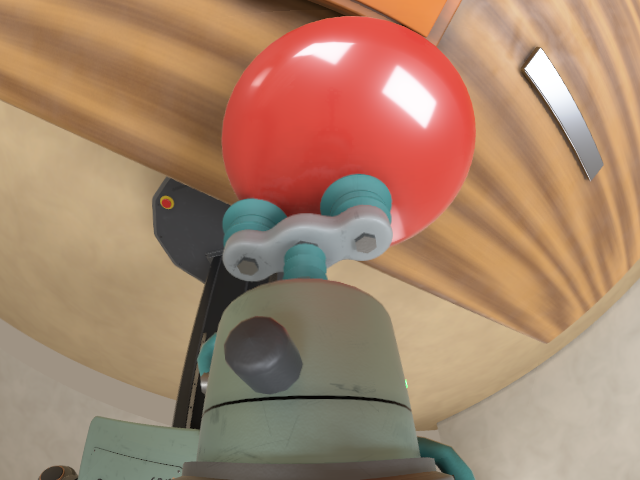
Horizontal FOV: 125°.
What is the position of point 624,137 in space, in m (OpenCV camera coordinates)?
(0.369, -0.124, 0.200)

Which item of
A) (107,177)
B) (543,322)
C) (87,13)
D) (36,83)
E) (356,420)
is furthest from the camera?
(107,177)

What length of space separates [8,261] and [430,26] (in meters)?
2.558

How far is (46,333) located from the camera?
179.0 centimetres

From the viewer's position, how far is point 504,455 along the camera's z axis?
8.219 feet

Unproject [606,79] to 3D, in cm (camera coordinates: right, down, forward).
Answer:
(29.3, -16.4, 16.3)

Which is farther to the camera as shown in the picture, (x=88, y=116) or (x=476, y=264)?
(x=476, y=264)

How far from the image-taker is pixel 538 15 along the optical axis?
14.0 centimetres

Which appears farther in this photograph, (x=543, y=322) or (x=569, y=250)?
(x=543, y=322)

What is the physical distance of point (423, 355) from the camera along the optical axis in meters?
2.051

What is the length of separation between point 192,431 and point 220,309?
0.452m

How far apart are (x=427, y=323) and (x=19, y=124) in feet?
8.324

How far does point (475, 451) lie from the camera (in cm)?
288.7

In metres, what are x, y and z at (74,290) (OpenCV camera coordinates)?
(-1.602, 0.330, 1.422)

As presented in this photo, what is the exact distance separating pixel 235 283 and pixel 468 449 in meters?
4.242

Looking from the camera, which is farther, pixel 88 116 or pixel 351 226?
pixel 88 116

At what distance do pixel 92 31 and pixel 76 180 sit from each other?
1257 millimetres

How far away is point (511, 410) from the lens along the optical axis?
2.787 metres

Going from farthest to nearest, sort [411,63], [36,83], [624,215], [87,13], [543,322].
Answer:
[543,322] → [624,215] → [36,83] → [87,13] → [411,63]

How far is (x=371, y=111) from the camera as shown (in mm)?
104

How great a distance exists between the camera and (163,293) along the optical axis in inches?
57.08

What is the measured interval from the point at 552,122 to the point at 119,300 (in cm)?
199.6

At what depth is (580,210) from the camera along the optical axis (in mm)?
267
